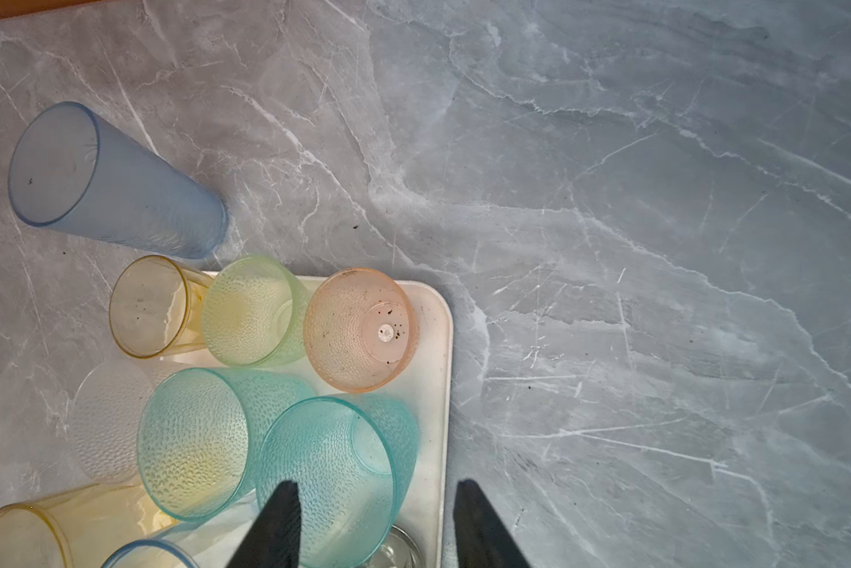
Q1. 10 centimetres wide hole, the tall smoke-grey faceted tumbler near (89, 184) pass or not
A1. Yep.

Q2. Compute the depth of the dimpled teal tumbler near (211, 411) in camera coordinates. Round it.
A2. Approx. 22 centimetres.

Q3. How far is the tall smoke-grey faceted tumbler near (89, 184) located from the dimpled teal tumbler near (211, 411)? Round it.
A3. Approx. 16 centimetres.

